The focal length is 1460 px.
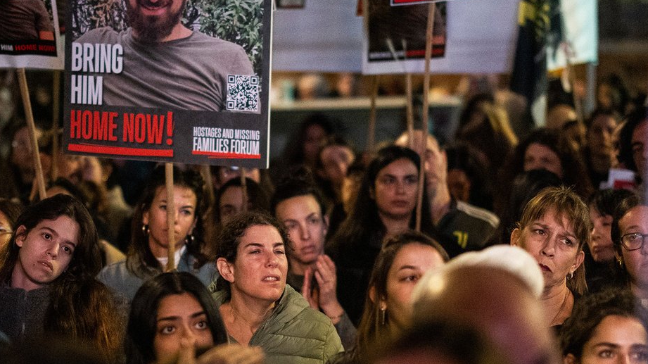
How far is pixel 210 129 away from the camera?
515 centimetres

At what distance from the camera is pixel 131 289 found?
627 cm

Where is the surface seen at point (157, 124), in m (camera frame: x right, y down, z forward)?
(-0.59, -0.20, 5.16)

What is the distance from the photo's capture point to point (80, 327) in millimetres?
5073

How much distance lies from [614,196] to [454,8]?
17.0ft

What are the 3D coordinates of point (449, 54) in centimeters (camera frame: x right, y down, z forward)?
(95, -96, 1107)

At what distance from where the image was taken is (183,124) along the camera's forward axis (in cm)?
516

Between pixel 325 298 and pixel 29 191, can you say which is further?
pixel 29 191

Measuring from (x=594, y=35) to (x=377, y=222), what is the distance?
755 centimetres

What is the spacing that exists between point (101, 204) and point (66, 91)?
3526 millimetres

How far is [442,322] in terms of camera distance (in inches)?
90.8

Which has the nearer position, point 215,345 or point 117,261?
point 215,345

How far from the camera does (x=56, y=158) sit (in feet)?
30.3

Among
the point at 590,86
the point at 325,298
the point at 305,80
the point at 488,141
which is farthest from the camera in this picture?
the point at 305,80

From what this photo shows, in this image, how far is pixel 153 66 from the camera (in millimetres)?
5152

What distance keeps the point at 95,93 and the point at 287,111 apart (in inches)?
437

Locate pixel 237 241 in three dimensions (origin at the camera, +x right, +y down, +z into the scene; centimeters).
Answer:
(-32, 22, 535)

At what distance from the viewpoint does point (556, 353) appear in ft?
8.91

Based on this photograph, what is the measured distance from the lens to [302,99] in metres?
20.4

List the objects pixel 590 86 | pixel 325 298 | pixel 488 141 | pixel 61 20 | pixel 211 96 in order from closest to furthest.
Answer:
pixel 211 96
pixel 325 298
pixel 61 20
pixel 488 141
pixel 590 86

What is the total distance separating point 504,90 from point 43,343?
11.6 meters

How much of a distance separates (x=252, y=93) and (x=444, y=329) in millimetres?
2974

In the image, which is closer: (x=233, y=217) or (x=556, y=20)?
(x=233, y=217)
